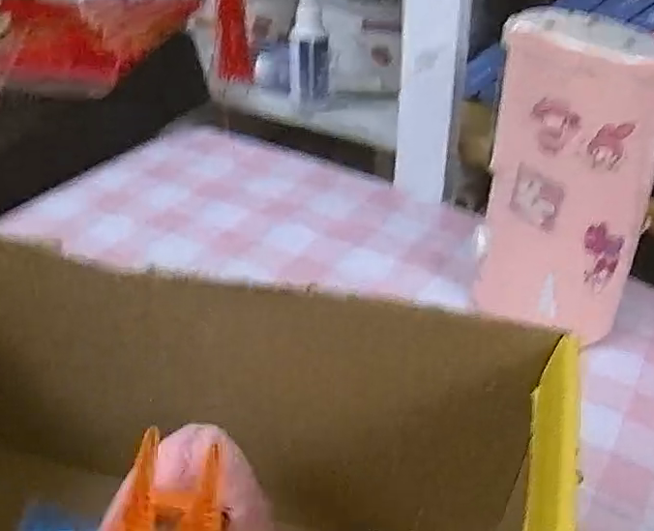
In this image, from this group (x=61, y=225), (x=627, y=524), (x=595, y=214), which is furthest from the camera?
(x=61, y=225)

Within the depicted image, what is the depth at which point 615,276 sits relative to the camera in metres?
0.35

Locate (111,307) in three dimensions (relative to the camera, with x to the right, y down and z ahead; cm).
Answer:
(-7.0, 1.3, 22.9)

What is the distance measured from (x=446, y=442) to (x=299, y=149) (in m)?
0.44

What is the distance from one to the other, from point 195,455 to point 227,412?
3.5 centimetres

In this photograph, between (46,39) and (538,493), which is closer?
(538,493)

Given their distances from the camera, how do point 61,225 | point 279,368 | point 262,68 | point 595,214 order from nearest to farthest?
point 279,368, point 595,214, point 61,225, point 262,68

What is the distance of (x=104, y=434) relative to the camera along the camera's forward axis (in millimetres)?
267

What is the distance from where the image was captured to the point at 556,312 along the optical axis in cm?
36.0

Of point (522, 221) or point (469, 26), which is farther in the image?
point (469, 26)

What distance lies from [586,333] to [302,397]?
205 mm

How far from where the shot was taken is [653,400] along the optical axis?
344 millimetres

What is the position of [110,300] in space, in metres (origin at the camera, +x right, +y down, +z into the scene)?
(-0.070, 0.011, 0.228)

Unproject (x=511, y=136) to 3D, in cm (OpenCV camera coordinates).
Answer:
(8.8, -6.2, 33.4)

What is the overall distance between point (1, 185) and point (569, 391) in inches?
16.90

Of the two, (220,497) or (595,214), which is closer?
(220,497)

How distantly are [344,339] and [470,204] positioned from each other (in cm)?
31.8

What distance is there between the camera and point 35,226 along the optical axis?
1.497ft

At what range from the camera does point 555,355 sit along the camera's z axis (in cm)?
19.3

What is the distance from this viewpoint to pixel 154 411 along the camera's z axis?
250mm

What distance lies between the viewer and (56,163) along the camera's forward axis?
0.51m

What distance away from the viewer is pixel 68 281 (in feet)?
0.75

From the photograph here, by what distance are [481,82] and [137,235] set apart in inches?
10.27
